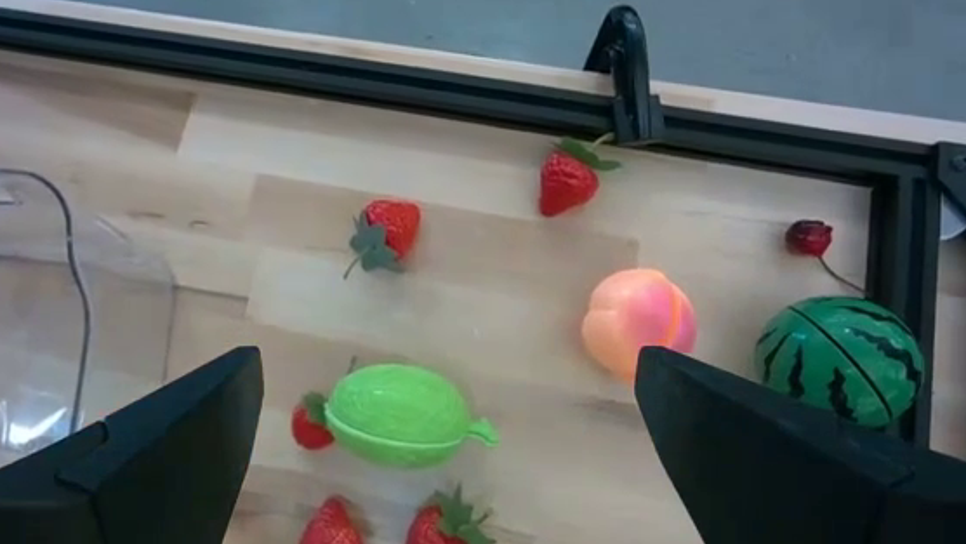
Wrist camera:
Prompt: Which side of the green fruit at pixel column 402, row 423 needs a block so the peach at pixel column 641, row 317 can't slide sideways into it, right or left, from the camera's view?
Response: Right

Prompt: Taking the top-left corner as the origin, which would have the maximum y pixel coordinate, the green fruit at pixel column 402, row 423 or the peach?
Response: The green fruit

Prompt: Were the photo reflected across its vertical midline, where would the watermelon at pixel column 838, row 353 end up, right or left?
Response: Left

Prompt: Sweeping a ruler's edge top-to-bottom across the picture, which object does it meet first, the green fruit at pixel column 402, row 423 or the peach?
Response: The peach

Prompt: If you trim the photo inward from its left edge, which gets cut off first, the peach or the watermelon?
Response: The peach

